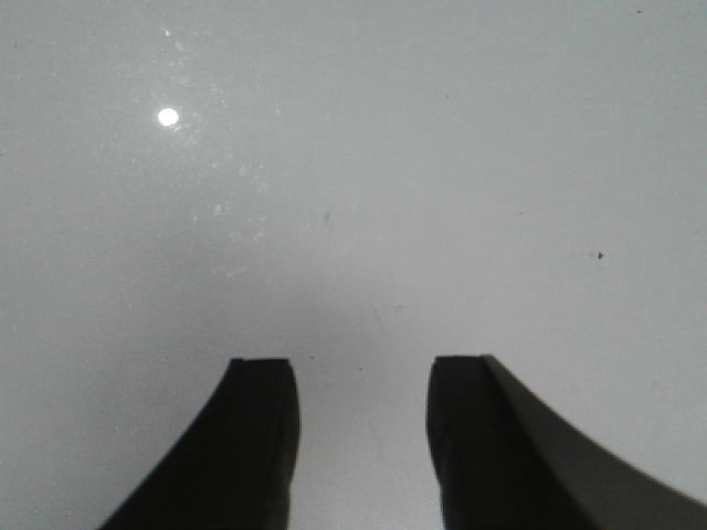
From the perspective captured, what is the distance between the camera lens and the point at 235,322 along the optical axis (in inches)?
10.71

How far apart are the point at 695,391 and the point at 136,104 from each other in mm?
334

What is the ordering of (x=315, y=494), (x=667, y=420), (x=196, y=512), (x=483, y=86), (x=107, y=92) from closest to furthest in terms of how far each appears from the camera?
1. (x=196, y=512)
2. (x=315, y=494)
3. (x=667, y=420)
4. (x=107, y=92)
5. (x=483, y=86)

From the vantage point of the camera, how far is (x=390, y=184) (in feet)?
0.993

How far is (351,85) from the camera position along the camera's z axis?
0.320 metres

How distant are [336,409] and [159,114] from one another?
0.611ft

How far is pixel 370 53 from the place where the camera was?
328mm

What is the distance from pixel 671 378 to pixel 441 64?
0.706 ft

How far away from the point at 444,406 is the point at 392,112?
250mm

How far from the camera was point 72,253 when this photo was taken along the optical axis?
276 millimetres

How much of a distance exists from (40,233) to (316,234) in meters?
0.139

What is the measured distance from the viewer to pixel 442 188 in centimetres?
30.5

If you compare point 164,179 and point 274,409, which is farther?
point 164,179

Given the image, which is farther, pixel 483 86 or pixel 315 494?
pixel 483 86

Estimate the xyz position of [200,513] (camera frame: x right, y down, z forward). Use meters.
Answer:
(-0.018, 0.032, 0.067)

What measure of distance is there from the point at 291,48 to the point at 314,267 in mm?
137

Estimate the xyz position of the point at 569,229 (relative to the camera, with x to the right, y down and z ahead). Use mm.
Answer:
(122, -13, 304)

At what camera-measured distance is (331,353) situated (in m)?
0.271

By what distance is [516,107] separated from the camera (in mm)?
326

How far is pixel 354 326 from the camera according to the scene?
27.7 cm

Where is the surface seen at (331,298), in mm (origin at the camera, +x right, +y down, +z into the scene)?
(-9, 24, 280)

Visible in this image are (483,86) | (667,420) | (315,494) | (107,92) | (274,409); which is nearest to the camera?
(274,409)

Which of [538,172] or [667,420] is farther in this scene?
[538,172]
